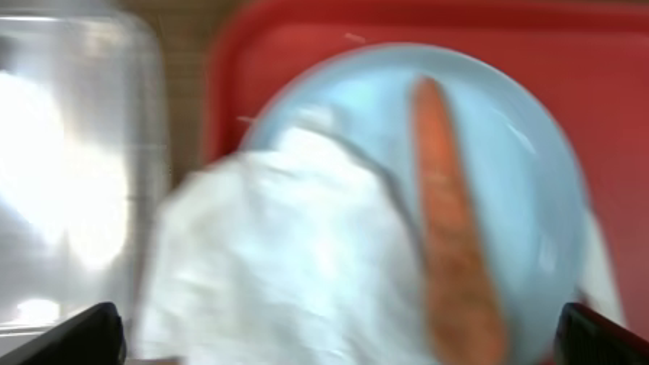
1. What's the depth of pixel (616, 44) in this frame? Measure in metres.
0.278 metres.
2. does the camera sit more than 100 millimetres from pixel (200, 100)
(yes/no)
Yes.
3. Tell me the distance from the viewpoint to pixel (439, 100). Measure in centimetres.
26.0 centimetres.
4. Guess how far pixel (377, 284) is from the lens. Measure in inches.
10.1 inches.
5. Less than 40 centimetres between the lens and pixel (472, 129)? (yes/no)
Yes.
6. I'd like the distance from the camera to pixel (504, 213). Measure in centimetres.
26.2 centimetres.
